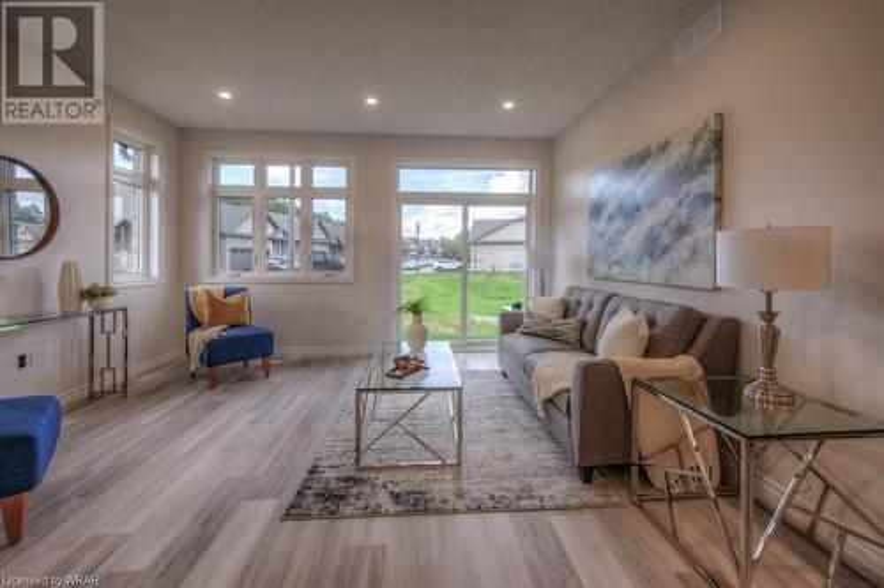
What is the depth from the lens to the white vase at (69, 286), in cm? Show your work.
Opposite edges: (69, 260), (69, 312)
Actual span parallel to the image plane ≈ 40.4 cm
Span in the image = 312 - 260 = 52 px
Focal length ≈ 410 px
Depth = focal length · actual span / span in the image = 410 · 40.4 / 52 = 318.5 cm
